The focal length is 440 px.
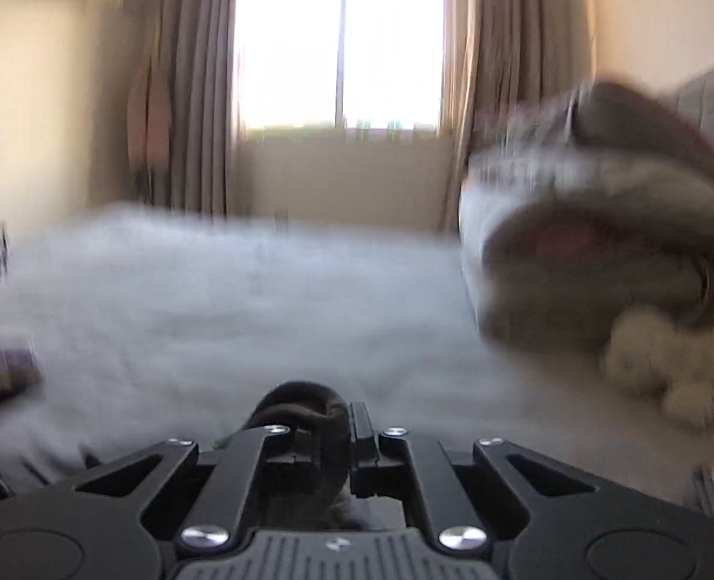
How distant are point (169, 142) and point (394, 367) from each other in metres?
2.555

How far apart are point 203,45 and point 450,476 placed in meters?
2.959

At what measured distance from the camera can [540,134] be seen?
0.848m

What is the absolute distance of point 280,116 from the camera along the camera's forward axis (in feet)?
8.734

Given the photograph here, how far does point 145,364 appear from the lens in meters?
0.541

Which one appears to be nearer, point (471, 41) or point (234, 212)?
point (471, 41)

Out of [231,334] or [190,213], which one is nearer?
[231,334]

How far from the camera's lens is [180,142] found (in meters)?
2.559

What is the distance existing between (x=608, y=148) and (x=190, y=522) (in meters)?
0.823

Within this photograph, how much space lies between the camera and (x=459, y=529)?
58 mm

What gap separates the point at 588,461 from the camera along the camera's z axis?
38.6 cm

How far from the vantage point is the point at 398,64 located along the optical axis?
250.0 cm

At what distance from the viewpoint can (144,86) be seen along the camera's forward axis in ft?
7.721

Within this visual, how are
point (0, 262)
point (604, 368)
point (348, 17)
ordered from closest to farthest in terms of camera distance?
1. point (604, 368)
2. point (0, 262)
3. point (348, 17)

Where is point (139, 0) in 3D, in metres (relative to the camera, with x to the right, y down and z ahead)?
(-1.463, -2.026, 2.275)

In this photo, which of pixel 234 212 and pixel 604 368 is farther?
pixel 234 212

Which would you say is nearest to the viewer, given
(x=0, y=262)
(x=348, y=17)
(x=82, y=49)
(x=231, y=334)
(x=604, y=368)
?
(x=604, y=368)

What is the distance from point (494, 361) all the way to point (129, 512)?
611mm

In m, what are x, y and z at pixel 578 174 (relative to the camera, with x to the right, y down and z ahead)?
(0.331, -0.174, 0.583)

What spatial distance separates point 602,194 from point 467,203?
1.850 feet

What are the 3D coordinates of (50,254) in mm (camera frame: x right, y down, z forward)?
(-945, -119, 1118)

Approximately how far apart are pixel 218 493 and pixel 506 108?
8.443 ft

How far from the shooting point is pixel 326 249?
1.334 metres
